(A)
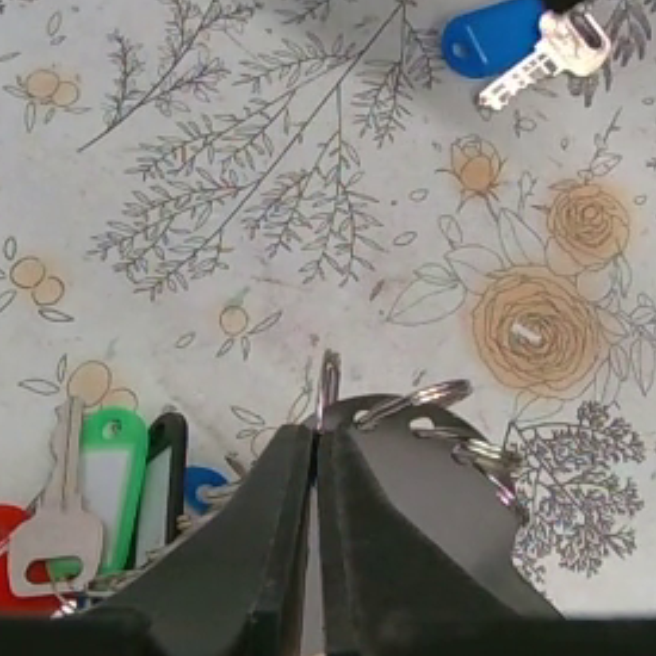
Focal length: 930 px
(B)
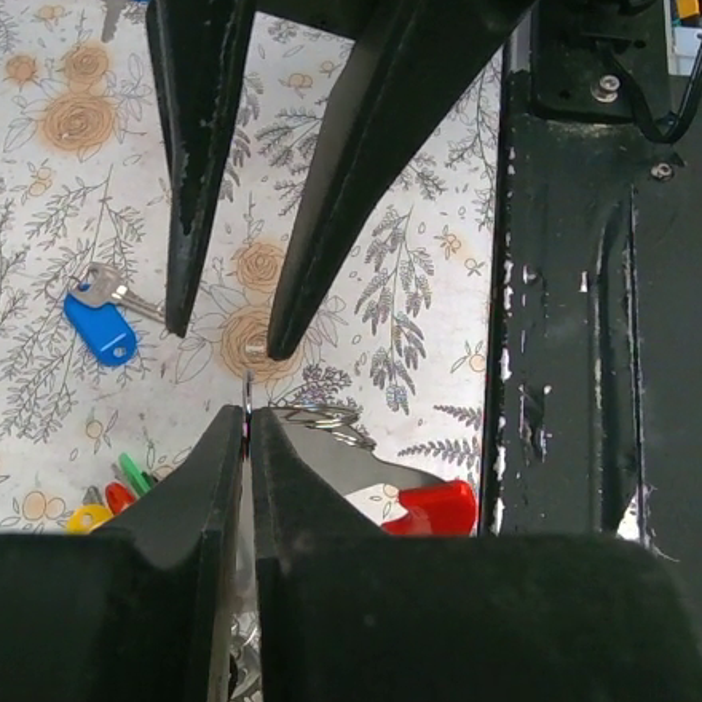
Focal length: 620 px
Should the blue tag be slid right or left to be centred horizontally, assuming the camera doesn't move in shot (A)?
left

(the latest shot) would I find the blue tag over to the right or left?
left

